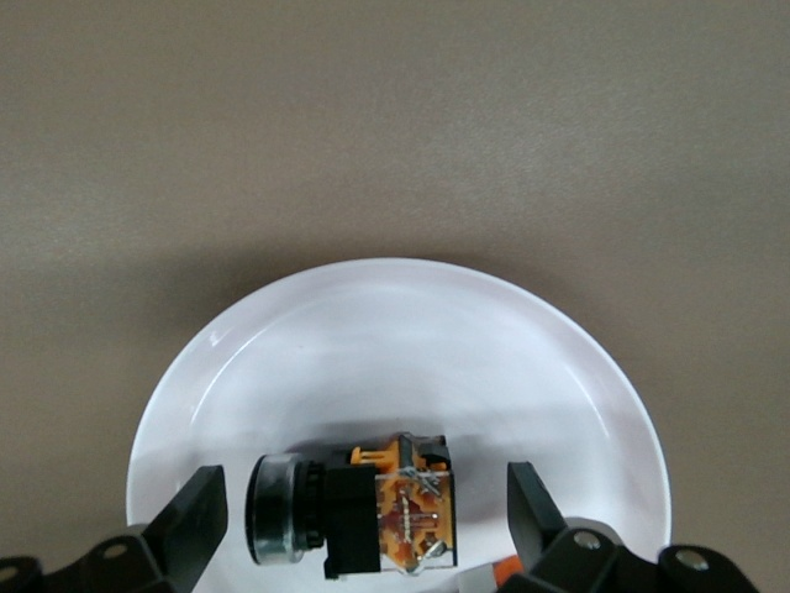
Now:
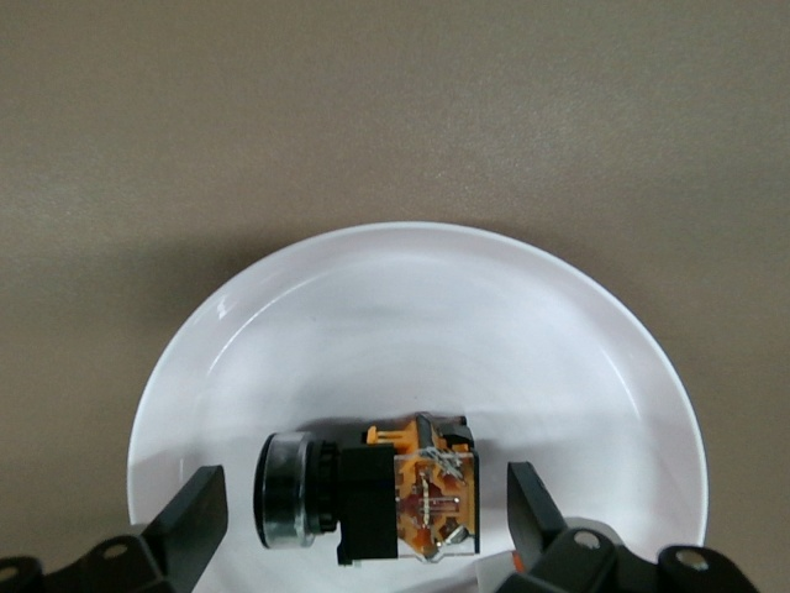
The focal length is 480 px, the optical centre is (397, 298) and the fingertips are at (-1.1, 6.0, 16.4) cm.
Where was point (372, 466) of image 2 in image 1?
[356, 485]
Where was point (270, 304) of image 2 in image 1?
[262, 332]
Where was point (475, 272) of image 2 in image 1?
[452, 302]
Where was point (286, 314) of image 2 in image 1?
[277, 341]
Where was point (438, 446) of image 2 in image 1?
[418, 465]
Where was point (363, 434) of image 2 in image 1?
[348, 454]
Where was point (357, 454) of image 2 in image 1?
[341, 473]
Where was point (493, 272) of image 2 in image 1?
[468, 302]
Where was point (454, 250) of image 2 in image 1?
[433, 281]
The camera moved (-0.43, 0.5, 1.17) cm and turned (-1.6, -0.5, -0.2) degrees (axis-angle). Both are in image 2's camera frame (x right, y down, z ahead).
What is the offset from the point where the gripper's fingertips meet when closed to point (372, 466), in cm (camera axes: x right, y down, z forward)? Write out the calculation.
In image 1: (356, 485)
Lens distortion: small
With the camera's turn undone = (356, 485) rotated by (1.6, 0.5, 0.2) degrees = (360, 469)
Parallax in x = 360 − 372 = -12 px
Pixels from centre = 360 − 397 = -37 px
Depth = (focal length × move right − pixels from centre × move ahead) / parallax = (480 × (-0.43) − (-37) × 1.17) / (-12) = (-206.4 − (-43.29)) / (-12) = -163.11 / (-12) = 13.6 cm
Right of the camera = (x − centre x) × depth / focal length = (372 − 397) × 13.6 / 480 = -0.7 cm
Down from the camera = (y − centre y) × depth / focal length = (466 − 298) × 13.6 / 480 = 4.8 cm
From the fingertips = (right, down, depth) − fingertips = (-0.7, 4.8, 13.6) − (-1.1, 6.0, 16.4) = (0.4, -1.2, -2.8) cm
Would the fingertips close on that exact spot? maybe
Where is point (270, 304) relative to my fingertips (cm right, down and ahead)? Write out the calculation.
In image 1: (262, 332)
Lens distortion: small
With the camera's turn undone = (262, 332) rotated by (1.6, 0.5, 0.2) degrees = (267, 318)
Parallax in y = 318 − 304 = 14 px
Pixels from centre = 318 − 298 = 20 px
Depth = (focal length × move down − pixels from centre × move ahead) / parallax = (480 × 0.5 − 20 × 1.17) / 14 = (240 − 23.4) / 14 = 216.6 / 14 = 15.5 cm
Right of the camera = (x − centre x) × depth / focal length = (270 − 397) × 15.5 / 480 = -4.1 cm
Down from the camera = (y − centre y) × depth / focal length = (304 − 298) × 15.5 / 480 = 0.2 cm
From the fingertips = (right, down, depth) − fingertips = (-4.1, 0.2, 15.5) − (-1.1, 6.0, 16.4) = (-3.0, -5.8, -0.9) cm
Would the fingertips close on that exact spot? no
